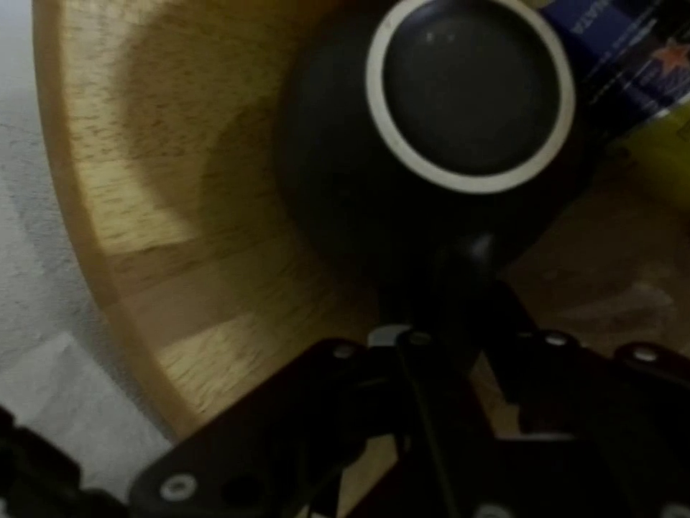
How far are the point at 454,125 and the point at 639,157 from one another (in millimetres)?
93

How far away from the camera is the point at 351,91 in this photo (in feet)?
0.473

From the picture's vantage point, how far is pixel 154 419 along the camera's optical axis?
0.649 ft

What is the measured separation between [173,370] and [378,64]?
124 millimetres

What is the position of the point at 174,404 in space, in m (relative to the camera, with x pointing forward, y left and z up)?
(0.187, 0.060, -0.051)

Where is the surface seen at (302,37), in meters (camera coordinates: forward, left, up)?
(0.219, 0.018, 0.092)

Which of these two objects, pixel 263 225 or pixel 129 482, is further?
pixel 263 225

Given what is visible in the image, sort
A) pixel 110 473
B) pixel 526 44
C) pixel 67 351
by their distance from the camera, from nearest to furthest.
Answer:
1. pixel 526 44
2. pixel 110 473
3. pixel 67 351

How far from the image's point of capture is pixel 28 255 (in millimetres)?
233

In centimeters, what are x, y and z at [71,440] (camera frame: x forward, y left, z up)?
(18.5, 9.5, -6.3)

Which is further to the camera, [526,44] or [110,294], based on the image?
[110,294]

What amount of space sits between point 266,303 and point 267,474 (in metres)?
0.122

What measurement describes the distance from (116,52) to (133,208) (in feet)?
0.179

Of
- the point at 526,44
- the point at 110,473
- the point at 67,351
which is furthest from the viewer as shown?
the point at 67,351

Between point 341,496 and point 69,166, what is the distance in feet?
0.481

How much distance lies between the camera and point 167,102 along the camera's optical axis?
0.200 meters

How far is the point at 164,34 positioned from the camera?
0.194 meters

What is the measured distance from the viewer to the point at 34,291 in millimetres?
220

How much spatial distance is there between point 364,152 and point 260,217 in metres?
0.081

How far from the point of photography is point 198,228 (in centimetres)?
20.3

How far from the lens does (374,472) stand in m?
0.178

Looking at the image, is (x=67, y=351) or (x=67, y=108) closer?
(x=67, y=108)

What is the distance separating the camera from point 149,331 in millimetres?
190
